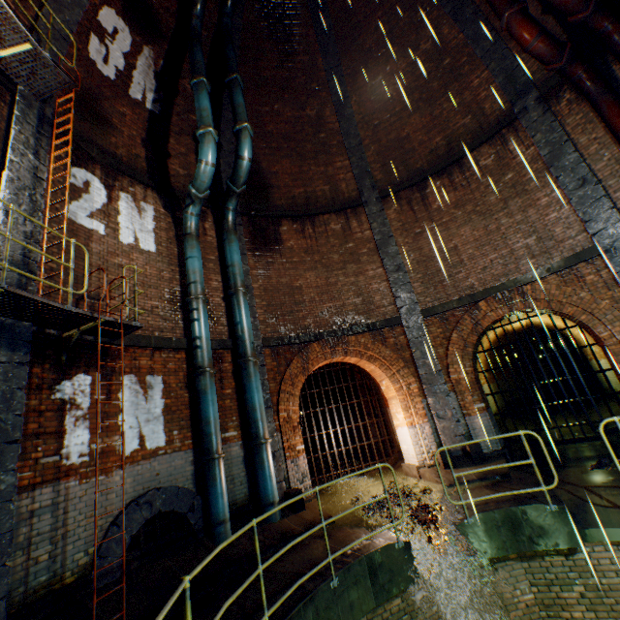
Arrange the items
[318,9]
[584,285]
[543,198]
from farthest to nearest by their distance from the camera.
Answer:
[318,9] → [543,198] → [584,285]

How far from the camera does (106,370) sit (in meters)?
6.43

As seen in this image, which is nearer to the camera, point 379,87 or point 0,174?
point 0,174

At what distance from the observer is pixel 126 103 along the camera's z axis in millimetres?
9234

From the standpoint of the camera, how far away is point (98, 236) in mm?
7316

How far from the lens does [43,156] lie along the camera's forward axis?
253 inches

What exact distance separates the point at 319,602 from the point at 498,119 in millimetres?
13337

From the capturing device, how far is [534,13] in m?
9.05

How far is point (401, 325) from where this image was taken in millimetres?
10547

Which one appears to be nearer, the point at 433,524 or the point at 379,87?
the point at 433,524

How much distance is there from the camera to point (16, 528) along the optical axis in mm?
4473

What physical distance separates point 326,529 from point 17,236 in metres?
8.30

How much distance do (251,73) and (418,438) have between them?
14.2 meters

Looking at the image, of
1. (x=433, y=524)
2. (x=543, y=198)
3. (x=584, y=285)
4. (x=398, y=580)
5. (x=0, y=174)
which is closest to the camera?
(x=398, y=580)

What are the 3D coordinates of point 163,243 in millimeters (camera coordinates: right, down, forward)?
(-4198, -1898, 8867)

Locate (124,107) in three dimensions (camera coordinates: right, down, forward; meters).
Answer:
(-5.48, -6.00, 9.16)

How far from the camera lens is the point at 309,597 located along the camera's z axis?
430 cm

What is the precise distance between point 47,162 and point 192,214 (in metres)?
3.31

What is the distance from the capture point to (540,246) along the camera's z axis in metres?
9.09

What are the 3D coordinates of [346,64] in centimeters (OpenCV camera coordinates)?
(142, -961, 1212)

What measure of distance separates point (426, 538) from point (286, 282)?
7.89m

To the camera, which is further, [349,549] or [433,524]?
[433,524]

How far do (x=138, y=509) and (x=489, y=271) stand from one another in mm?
11026
